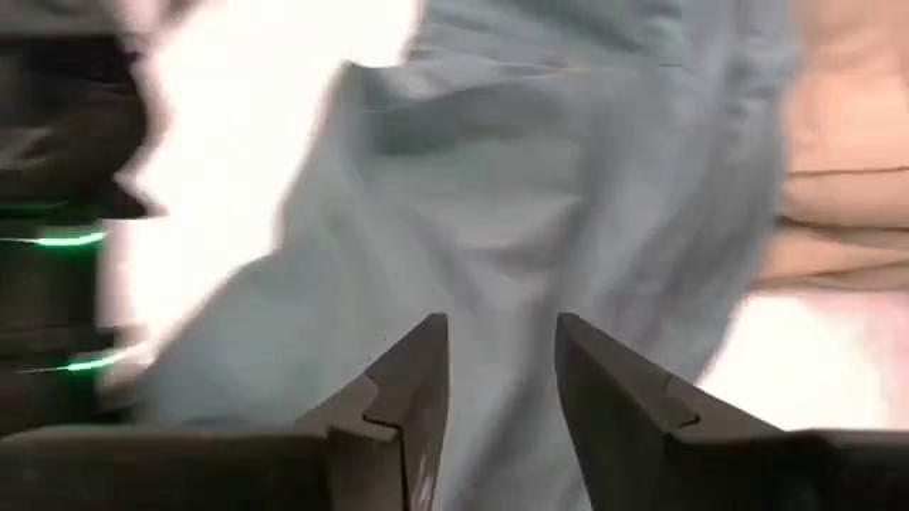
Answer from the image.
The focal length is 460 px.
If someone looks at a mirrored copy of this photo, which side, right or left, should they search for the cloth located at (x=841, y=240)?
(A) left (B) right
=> A
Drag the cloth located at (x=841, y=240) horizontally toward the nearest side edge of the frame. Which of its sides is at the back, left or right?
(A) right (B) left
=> B
